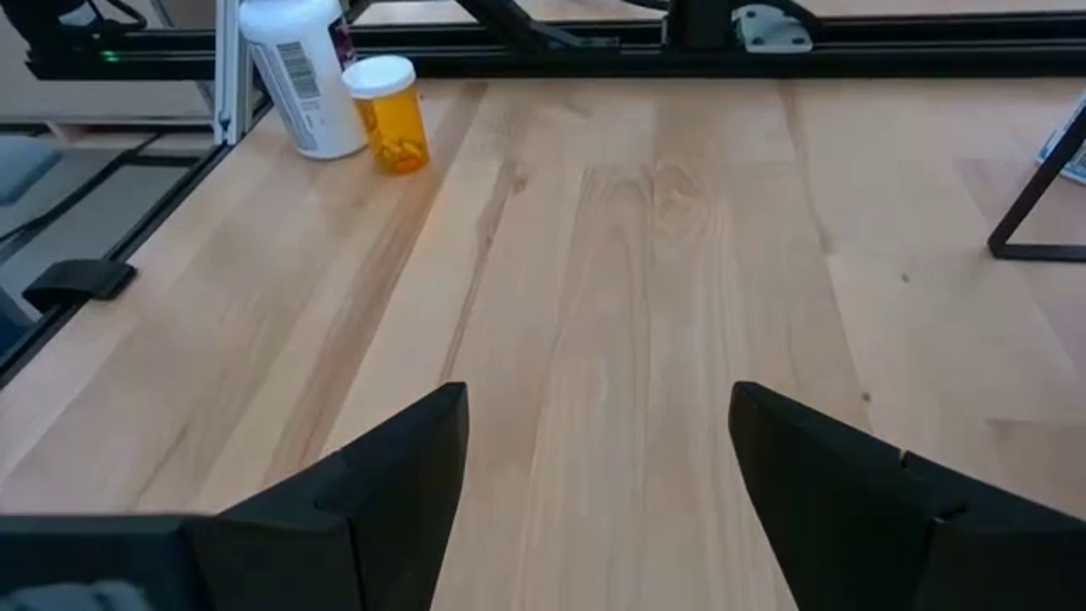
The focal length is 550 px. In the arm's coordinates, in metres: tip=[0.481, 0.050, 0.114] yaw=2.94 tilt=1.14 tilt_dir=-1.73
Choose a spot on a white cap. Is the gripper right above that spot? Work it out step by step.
White cap: pixel (379, 77)
Where the gripper would land: (605, 596)
Gap right in the image ≈ -0.119 m
Gap up in the image ≈ 0.279 m
Image right, in the arm's axes = (cos(yaw), sin(yaw)) = (cos(2.94), sin(2.94)) = (-0.980, 0.200)
Image up, in the arm's axes = (-sin(yaw), cos(yaw)) = (-0.200, -0.980)
Move = gap right × image right + gap up × image up = -0.119 × (-0.980, 0.200) + 0.279 × (-0.200, -0.980) = (0.061, -0.297) m
Target = tip + move = (0.481, 0.050) + (0.061, -0.297) = (0.542, -0.247) m
Length of the move = √(0.061² + (-0.297)²) = 0.303 m
Lined up (within 0.02 m)? 0.303 ≥ 0.02, so no
